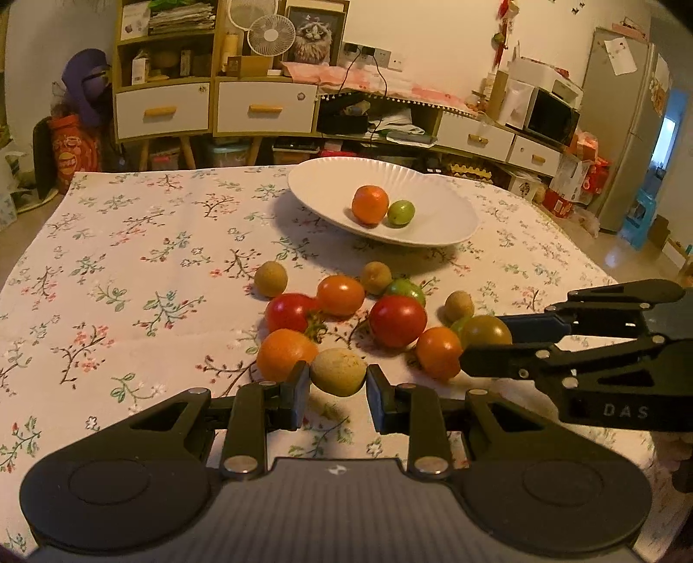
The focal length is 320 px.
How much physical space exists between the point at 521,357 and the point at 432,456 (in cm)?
10.0

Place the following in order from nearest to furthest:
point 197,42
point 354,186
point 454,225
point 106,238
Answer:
point 106,238, point 454,225, point 354,186, point 197,42

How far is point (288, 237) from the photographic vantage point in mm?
301

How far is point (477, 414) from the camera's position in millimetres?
79

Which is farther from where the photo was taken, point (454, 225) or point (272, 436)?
point (454, 225)

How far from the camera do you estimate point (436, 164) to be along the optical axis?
1.307m

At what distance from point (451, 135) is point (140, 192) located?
1.325m

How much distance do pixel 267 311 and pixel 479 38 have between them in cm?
182.7

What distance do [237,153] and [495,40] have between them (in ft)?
4.880

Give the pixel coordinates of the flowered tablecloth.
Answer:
[130,269]

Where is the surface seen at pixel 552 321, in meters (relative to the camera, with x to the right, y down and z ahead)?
(0.123, 0.014, 0.155)

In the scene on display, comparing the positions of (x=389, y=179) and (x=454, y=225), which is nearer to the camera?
(x=454, y=225)

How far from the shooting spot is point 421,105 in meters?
1.136

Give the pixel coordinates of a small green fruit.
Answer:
[401,212]

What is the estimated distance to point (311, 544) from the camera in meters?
0.040

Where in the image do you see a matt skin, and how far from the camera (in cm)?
[339, 373], 14.4 cm

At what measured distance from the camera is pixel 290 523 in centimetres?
4.4

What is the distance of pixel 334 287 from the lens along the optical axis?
9.10 inches

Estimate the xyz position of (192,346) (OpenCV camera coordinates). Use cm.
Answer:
(-9.6, 3.3, 19.9)

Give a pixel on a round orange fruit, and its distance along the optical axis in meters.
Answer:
(369, 205), 0.319 meters

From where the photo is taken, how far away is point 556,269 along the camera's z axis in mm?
349
